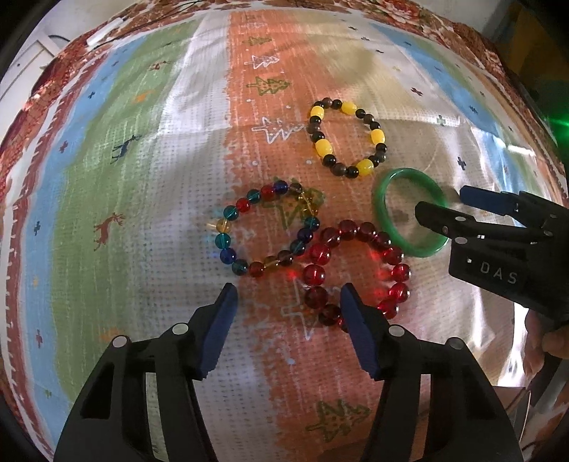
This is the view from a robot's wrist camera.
Operator: Find the distance between pixel [377, 339] and the camera. In inches, please. Round it.
Robot: 3
Operator: I'd like to know the distance between pixel [181, 119] and pixel [377, 339]. In inches, please. Round it.
Robot: 8
Operator: Quick one: depth of pixel [437, 242] (inches)? Round it.
Robot: 6
